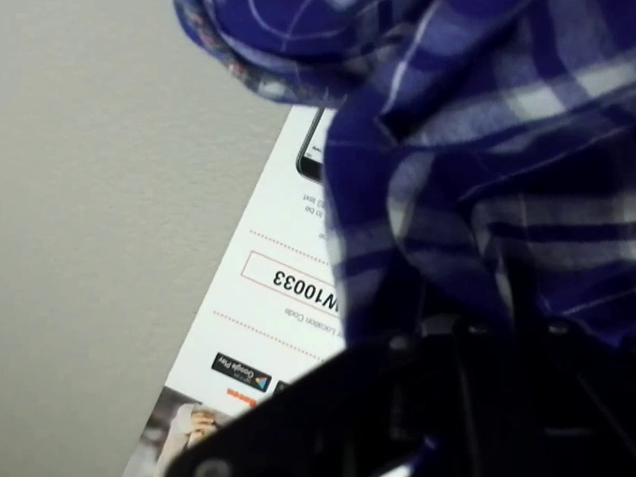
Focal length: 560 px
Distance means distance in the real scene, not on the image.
- measured distance point (132, 69) to point (291, 157): 8.1 inches
- measured distance point (1, 256) to point (17, 96): 7.1 inches
- measured distance point (74, 465) to point (261, 379): 8.3 inches
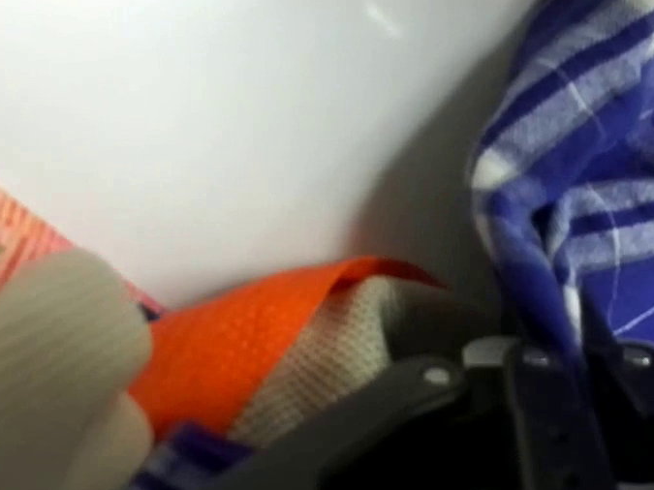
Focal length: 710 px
- measured distance point (398, 382) to point (303, 430): 0.7 inches
- measured distance point (145, 214) to point (363, 386): 3.6 inches
- measured distance point (305, 235) to point (185, 137): 1.6 inches
